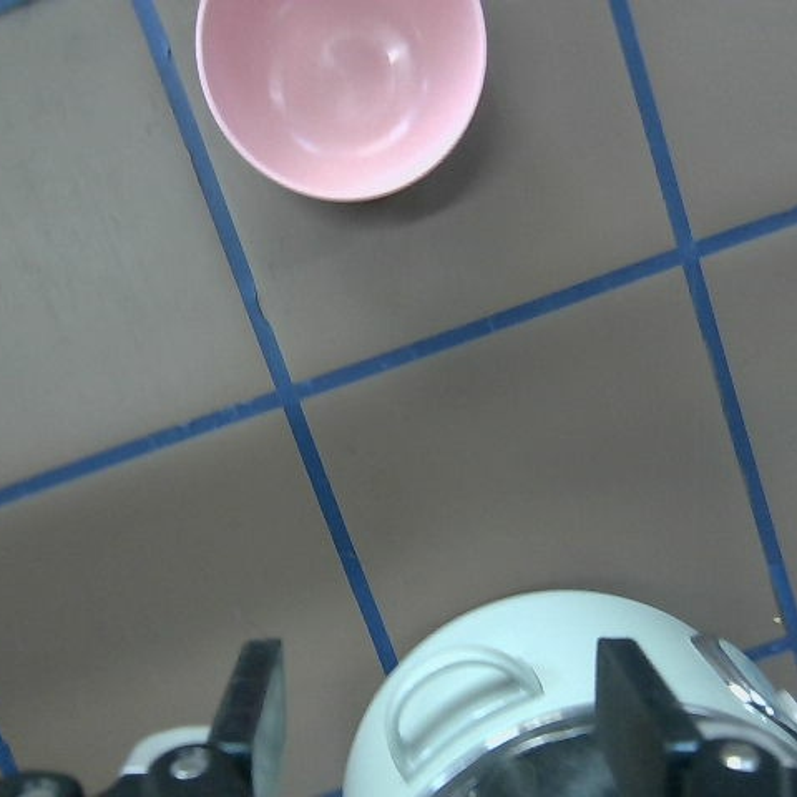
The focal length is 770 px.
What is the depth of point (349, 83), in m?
0.405
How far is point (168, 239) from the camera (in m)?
0.420
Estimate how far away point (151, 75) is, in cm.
40.8
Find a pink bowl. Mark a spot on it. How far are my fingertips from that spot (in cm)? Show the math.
Where the fingertips would meet: pixel (437, 676), depth ~ 16.0 cm
Pink bowl: pixel (342, 98), depth ~ 40.5 cm
Forward = object depth - fingertip depth = 40.5 - 16.0 = 24.5 cm
Right of the fingertips ~ -3.2 cm
Down from the fingertips ~ -21.6 cm
Straight-line distance = sqrt(forward**2 + right**2 + down**2) = sqrt(24.5**2 + (-3.2)**2 + (-21.6)**2) = 32.8 cm
